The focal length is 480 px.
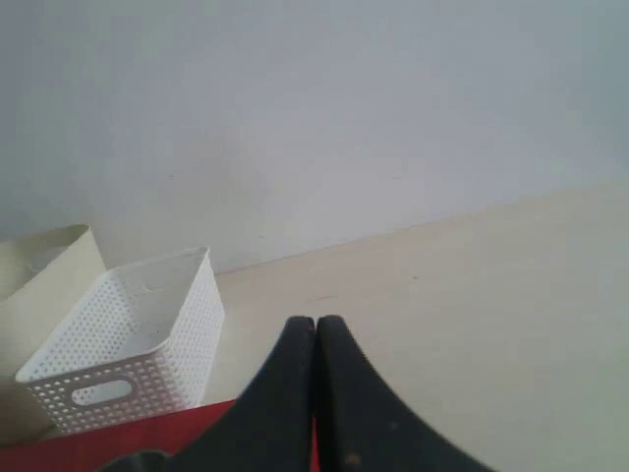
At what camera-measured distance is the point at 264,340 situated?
1.751ft

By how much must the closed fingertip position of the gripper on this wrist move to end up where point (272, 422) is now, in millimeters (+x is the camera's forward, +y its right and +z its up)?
(-48, -7, 3)

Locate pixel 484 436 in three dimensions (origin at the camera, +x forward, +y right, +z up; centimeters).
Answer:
(35.5, 12.4, -15.9)

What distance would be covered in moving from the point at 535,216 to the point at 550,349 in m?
0.272

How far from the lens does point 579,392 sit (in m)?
0.370

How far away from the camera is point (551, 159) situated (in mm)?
672

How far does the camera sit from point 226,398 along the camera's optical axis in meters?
0.461

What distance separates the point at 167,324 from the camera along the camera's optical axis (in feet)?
2.023

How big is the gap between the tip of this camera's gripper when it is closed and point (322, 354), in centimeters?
2.5

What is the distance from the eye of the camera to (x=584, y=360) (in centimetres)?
39.8

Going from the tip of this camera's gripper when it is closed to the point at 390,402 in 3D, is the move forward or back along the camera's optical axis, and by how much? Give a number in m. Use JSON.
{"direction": "back", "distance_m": 0.041}

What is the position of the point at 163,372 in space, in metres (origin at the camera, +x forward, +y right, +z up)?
(0.425, -0.130, -0.135)

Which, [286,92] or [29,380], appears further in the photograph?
[286,92]

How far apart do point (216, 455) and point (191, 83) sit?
608mm

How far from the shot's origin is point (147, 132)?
0.644 meters

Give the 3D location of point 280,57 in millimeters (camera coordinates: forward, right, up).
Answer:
(609, -40, 199)

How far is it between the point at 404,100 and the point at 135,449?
1.617ft

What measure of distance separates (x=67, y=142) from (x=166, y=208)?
0.501ft

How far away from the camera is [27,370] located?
442mm

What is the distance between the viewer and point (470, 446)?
349 millimetres

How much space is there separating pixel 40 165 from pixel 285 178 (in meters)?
0.330

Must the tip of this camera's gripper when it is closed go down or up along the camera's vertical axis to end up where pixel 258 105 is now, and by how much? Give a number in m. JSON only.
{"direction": "up", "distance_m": 0.179}

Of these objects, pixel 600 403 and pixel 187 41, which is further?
pixel 187 41

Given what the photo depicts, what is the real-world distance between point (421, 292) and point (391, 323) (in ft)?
0.205

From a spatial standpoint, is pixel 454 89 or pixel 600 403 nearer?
pixel 600 403
